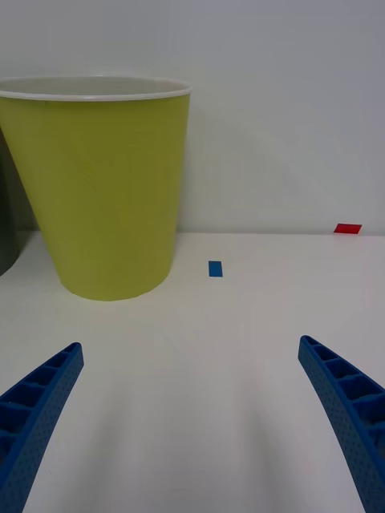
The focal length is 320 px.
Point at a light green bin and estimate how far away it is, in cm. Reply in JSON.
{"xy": [103, 179], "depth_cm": 28.7}
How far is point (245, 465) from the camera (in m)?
0.24
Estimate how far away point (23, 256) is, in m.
0.46
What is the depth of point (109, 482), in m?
0.23
